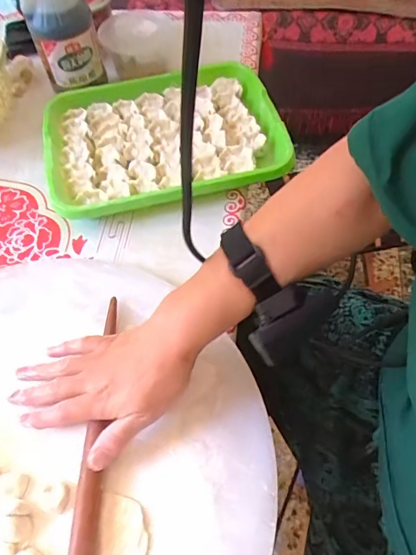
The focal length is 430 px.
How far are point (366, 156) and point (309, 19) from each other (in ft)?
3.443

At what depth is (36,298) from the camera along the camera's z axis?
0.460 metres

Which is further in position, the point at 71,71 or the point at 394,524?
the point at 71,71

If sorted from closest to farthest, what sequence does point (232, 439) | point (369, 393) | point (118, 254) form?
point (232, 439) < point (369, 393) < point (118, 254)

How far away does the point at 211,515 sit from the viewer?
35.3 cm

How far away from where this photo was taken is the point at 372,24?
1.087 meters

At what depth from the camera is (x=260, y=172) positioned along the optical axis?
0.532m

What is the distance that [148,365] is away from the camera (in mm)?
355

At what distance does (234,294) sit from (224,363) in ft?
0.381

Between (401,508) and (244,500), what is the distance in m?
0.130

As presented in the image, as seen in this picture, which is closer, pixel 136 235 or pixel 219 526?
pixel 219 526

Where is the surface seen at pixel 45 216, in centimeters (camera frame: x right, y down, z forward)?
(-20.9, -7.9, 55.1)

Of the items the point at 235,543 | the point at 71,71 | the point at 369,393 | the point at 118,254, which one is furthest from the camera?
the point at 71,71

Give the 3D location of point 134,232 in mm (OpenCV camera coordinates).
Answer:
(-90, -55, 528)

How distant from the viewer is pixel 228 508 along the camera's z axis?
35.5 centimetres

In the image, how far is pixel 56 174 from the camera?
1.836 ft

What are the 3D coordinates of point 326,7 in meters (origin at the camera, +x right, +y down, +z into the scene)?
(0.312, -0.709, 1.127)

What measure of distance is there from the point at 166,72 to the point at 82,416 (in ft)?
1.777

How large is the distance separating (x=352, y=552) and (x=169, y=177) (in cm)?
46.4

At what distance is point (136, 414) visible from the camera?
0.352 m

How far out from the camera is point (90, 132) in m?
0.606

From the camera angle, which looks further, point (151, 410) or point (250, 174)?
point (250, 174)

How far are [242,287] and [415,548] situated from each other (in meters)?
0.250
